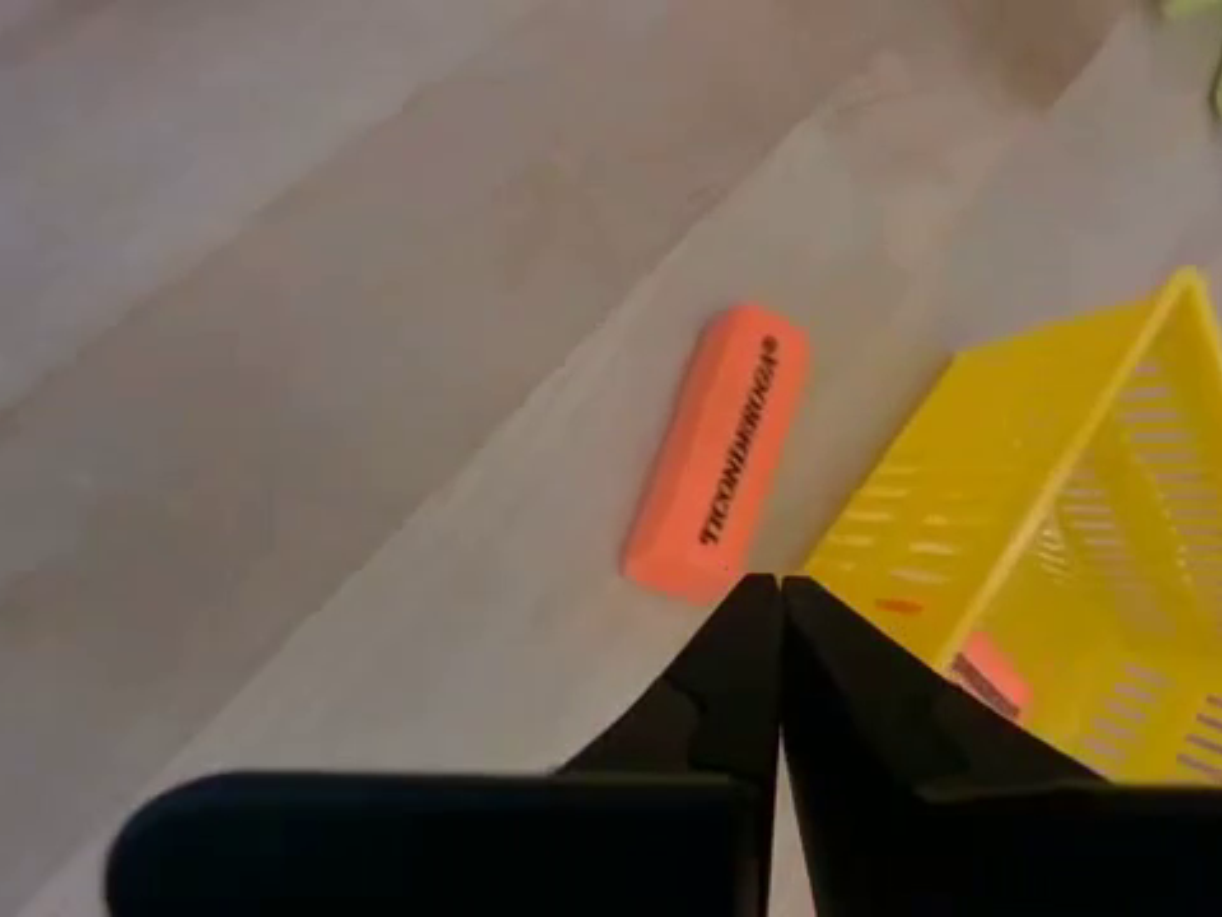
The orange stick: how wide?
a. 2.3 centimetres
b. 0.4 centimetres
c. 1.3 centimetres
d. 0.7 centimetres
a
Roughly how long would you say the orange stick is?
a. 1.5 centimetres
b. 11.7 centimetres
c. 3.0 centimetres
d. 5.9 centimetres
d
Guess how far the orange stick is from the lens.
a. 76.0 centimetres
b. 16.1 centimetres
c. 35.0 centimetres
b
